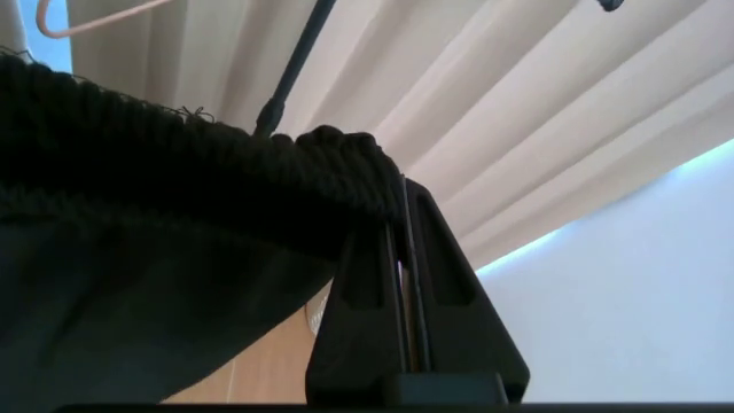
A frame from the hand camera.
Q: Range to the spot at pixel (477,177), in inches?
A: approximately 40.9 in
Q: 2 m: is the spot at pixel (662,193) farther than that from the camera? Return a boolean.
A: false
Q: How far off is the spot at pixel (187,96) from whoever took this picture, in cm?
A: approximately 78.1 cm
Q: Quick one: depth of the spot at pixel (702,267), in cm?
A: approximately 86.7 cm
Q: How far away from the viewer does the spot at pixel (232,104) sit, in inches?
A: approximately 32.3 in
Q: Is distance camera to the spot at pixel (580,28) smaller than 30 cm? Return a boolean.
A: false
